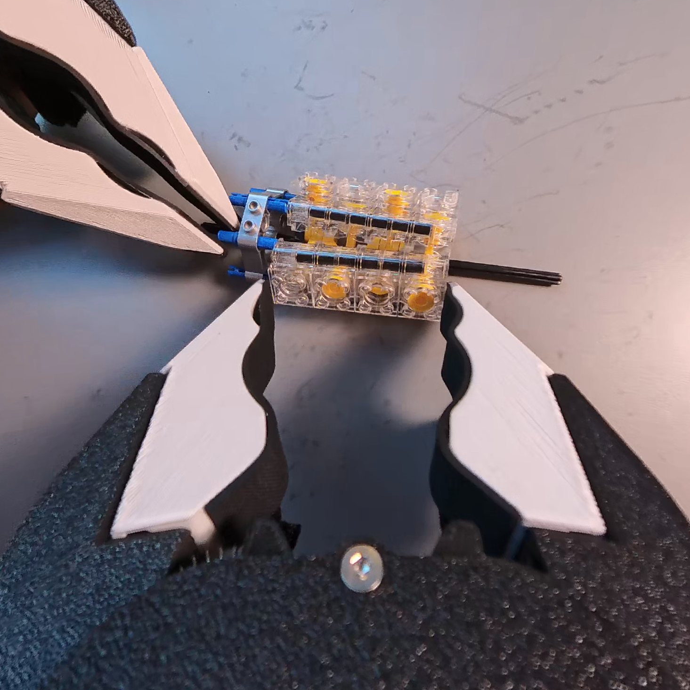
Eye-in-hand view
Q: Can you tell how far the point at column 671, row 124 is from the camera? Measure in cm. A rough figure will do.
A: 14 centimetres
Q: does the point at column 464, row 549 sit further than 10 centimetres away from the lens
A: no
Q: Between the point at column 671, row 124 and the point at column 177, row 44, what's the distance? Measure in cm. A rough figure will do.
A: 24 centimetres
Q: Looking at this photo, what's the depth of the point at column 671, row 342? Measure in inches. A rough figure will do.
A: 5 inches
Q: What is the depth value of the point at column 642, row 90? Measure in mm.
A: 148 millimetres
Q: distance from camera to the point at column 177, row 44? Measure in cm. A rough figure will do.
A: 19 centimetres
